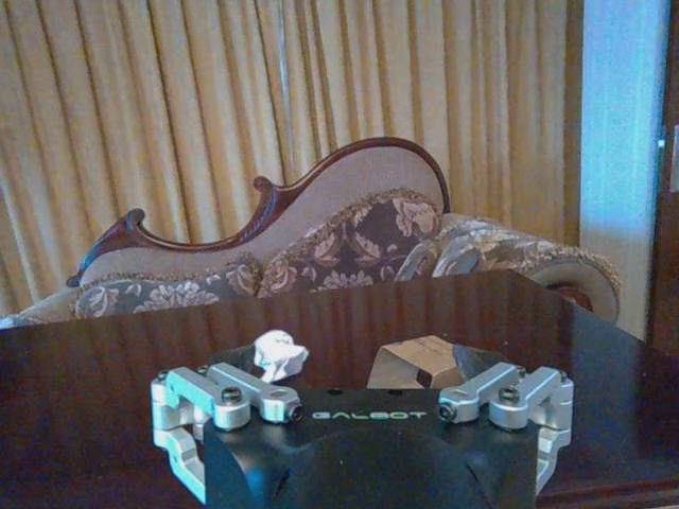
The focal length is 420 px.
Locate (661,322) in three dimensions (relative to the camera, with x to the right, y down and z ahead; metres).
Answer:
(1.287, 0.260, 1.628)

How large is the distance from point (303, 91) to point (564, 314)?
197.7cm

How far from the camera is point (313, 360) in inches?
17.62

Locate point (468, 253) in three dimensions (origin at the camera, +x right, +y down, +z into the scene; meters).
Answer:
(0.335, -0.009, 1.048)

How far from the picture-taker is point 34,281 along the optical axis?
7.425ft

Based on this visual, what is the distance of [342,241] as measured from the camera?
1572mm

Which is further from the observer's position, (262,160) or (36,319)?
(262,160)

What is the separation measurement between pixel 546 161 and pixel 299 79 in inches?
58.26

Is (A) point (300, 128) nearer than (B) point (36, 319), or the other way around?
(B) point (36, 319)

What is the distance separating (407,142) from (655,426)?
162.4cm

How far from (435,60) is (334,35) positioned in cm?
55.2

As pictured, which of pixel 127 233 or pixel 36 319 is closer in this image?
pixel 36 319

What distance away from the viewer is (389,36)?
2185mm

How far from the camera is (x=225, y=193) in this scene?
2290mm

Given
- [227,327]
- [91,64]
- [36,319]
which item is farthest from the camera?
[91,64]

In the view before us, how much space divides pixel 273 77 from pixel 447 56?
3.071 ft

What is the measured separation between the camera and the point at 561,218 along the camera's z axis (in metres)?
2.456

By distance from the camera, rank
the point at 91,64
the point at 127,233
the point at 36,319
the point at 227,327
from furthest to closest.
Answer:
the point at 91,64
the point at 127,233
the point at 36,319
the point at 227,327

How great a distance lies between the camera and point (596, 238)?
6.358 feet

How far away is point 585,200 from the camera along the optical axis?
1.991m

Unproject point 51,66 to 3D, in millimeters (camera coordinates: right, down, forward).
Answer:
(-1431, -963, 2068)

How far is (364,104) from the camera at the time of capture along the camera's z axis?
7.392ft

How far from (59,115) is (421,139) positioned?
191.6cm
